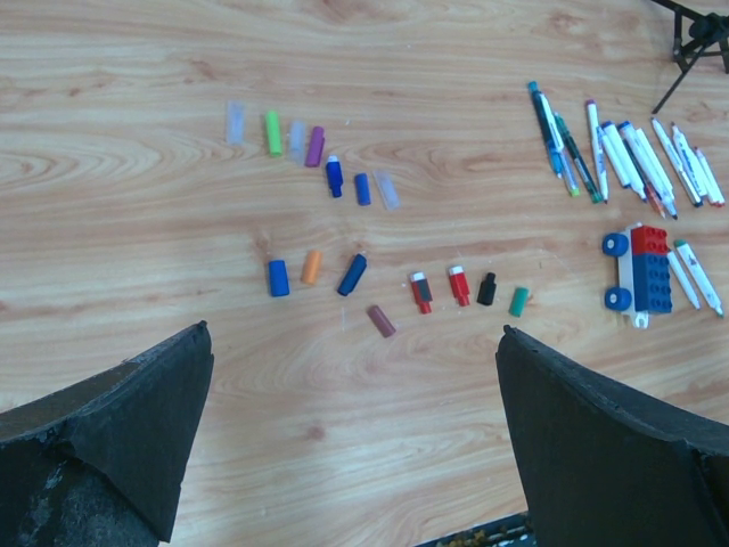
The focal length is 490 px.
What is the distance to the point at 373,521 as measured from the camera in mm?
431

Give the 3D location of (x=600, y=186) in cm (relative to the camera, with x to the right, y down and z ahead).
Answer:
(28.2, -10.4, 59.0)

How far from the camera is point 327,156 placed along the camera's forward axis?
487 mm

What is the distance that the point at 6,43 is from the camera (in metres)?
0.41

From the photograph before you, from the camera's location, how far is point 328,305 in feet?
1.50

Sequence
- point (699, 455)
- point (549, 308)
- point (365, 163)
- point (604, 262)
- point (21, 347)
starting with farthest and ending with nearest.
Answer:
point (604, 262)
point (549, 308)
point (365, 163)
point (21, 347)
point (699, 455)

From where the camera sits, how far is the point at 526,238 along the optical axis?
0.55 m

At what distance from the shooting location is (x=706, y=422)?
82mm

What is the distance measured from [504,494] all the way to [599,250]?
0.30m

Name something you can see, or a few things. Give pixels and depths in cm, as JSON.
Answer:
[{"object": "pen caps", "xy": [351, 275], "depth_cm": 46.0}]

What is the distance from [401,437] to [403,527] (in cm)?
7.8

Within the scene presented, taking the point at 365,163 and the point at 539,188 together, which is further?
the point at 539,188

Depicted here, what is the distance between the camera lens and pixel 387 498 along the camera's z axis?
0.44 metres

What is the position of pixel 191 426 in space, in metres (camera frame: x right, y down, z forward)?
(-0.046, 0.041, 0.130)

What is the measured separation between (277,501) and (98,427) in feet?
1.21

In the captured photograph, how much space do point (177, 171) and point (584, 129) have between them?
0.48 m

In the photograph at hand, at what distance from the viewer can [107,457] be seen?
0.278ft

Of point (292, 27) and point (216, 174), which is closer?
point (216, 174)
